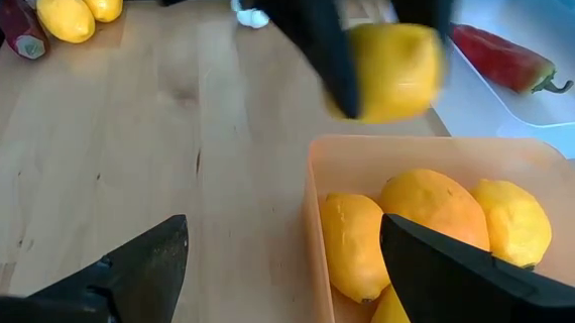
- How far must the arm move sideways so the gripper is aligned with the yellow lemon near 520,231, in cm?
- 17.4cm to the right
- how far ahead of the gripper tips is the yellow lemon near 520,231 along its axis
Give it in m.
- 0.101m
